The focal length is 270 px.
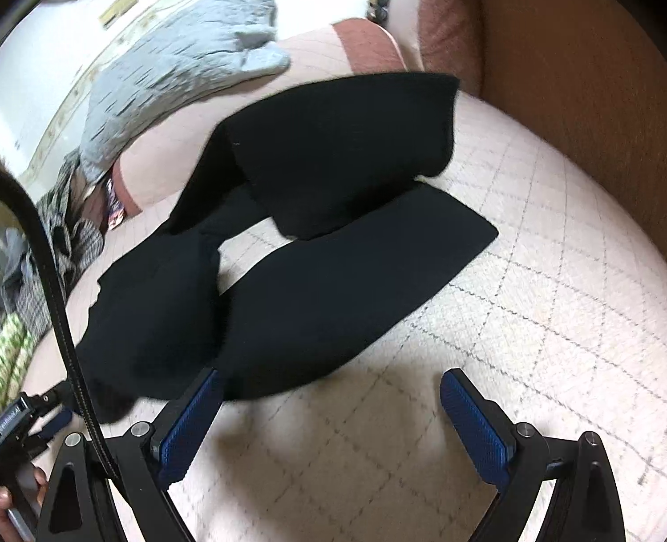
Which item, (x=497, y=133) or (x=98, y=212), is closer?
(x=497, y=133)

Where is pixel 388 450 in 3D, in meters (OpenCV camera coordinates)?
(0.025, 0.077, 0.099)

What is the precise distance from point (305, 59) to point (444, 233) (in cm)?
46.8

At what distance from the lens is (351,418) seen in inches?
4.52

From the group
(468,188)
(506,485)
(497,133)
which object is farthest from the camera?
(497,133)

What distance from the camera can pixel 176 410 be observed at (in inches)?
2.94

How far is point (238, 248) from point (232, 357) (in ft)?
0.482

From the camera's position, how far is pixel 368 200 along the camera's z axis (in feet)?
0.645

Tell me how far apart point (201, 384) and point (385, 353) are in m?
0.089

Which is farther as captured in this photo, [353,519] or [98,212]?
[98,212]

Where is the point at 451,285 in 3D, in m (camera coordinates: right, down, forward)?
(0.069, 0.007, 0.150)

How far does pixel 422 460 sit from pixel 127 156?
82.8cm

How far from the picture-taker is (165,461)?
0.054 meters

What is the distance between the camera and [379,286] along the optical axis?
15.5 centimetres

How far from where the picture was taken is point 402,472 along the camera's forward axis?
0.294 ft

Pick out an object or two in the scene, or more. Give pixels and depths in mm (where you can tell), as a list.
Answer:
- pants (308, 264): 186 mm
- brown headboard (584, 91)

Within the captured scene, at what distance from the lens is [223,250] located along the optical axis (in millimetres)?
282

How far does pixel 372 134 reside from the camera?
6.22 inches
